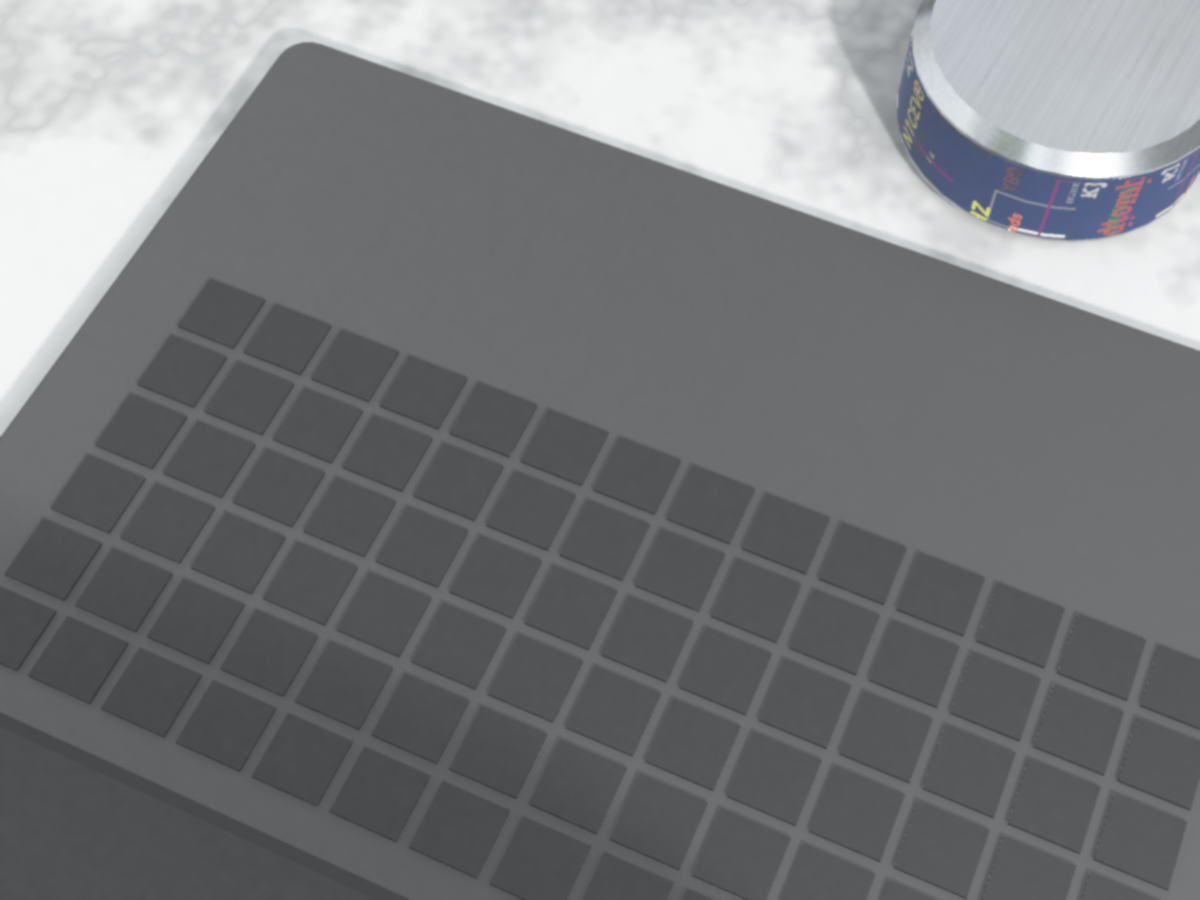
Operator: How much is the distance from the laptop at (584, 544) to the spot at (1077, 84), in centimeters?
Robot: 17.8 centimeters.
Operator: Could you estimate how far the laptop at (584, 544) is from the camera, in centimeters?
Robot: 39.9 centimeters.
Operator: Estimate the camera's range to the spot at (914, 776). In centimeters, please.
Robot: 37.2 centimeters.
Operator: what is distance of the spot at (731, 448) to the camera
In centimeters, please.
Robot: 41.4 centimeters.
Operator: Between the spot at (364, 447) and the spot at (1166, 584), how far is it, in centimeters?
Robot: 19.1 centimeters.
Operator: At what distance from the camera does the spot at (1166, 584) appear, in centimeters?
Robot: 39.7 centimeters.
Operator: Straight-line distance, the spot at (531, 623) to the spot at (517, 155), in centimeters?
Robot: 13.8 centimeters.
